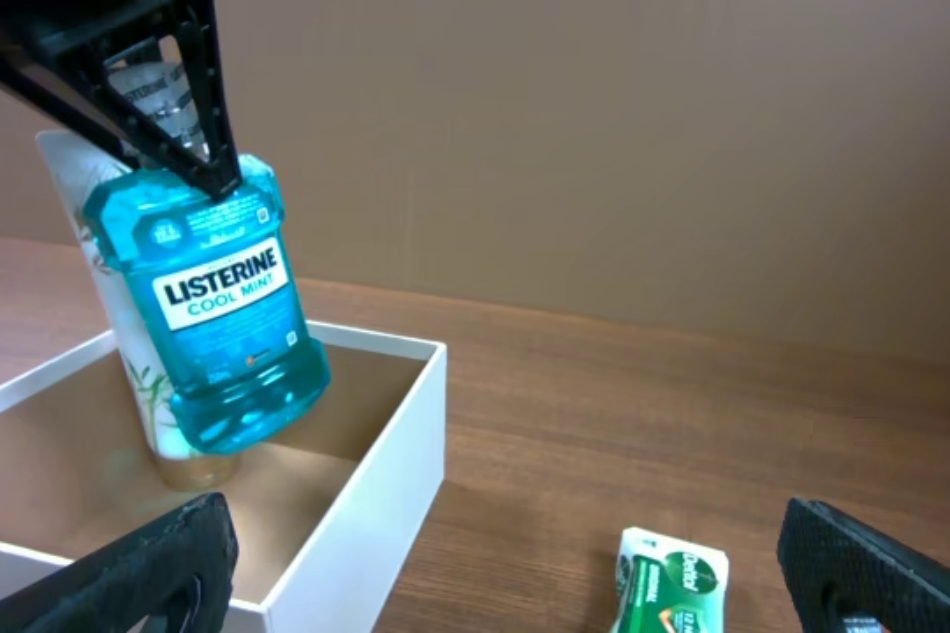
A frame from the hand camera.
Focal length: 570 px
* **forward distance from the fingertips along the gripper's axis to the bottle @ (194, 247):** 14.9 cm.
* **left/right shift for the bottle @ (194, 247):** 13.5 cm to the left.
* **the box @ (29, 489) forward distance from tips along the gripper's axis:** 14.3 cm.
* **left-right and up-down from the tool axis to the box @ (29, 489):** 24.4 cm to the left, 12.3 cm down.
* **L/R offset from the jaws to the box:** 24.4 cm to the left.
